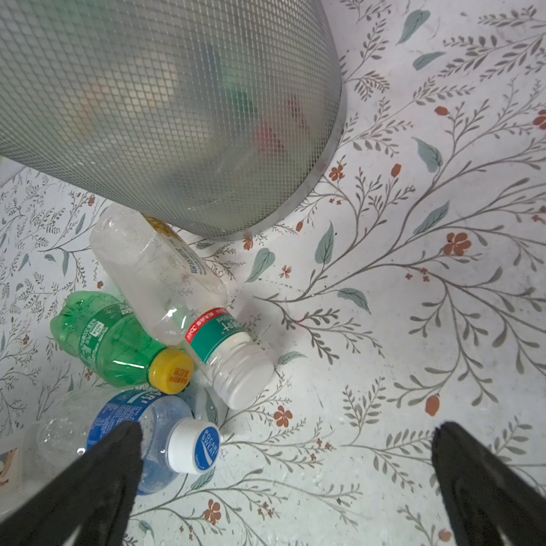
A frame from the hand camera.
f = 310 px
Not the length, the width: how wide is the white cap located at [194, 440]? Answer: around 3.5 cm
